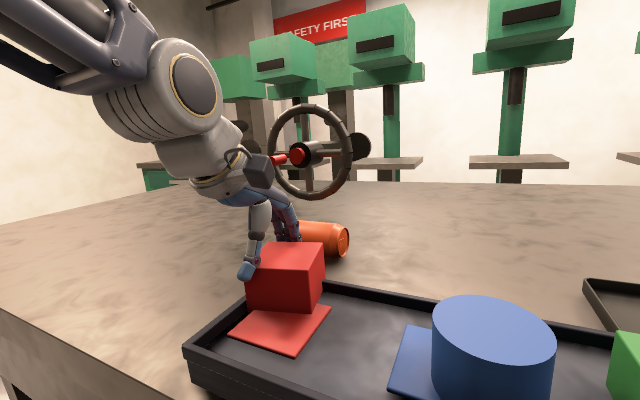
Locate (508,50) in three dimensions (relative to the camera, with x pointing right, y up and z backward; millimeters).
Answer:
(1414, 1121, -2192)

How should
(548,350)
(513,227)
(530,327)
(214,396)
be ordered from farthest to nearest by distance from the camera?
(513,227), (214,396), (530,327), (548,350)

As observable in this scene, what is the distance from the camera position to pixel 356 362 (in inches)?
10.43

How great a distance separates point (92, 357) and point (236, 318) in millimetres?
173

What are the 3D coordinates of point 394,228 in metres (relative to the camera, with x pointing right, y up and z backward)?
(0.174, -0.067, -0.684)

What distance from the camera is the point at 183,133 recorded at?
0.754 feet

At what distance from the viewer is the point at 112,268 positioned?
0.57 metres

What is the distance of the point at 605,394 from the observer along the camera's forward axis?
0.718 ft

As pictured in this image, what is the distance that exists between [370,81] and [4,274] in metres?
2.68

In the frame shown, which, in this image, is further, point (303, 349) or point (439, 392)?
point (303, 349)

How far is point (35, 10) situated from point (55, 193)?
5.19m

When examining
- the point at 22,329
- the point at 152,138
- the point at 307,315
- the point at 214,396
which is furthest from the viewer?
the point at 22,329

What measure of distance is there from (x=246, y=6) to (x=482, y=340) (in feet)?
23.18

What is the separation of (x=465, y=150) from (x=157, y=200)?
470.1cm

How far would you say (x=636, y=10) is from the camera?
11.593ft

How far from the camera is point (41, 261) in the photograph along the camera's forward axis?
2.089 ft

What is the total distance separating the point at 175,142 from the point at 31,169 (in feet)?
16.51

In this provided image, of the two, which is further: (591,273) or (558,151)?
(558,151)

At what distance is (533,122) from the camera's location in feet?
13.90

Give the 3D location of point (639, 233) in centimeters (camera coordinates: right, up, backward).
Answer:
(61.5, -6.5, -56.3)

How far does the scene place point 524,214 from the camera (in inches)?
28.20

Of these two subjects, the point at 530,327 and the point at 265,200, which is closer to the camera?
the point at 530,327

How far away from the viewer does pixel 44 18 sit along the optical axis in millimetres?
145
